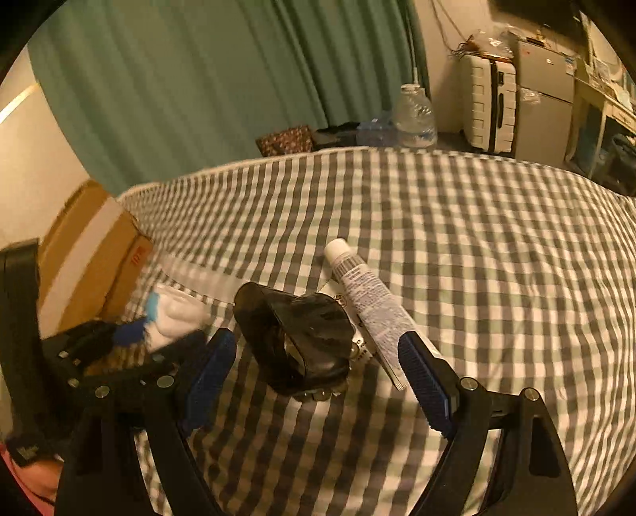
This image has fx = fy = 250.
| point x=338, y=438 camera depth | 120 mm. |
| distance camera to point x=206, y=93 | 788 mm. |
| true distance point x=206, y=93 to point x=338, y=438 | 1196 mm. |
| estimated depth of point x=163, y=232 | 305 mm. |
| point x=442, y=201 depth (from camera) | 192 mm. |
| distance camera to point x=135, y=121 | 556 mm. |
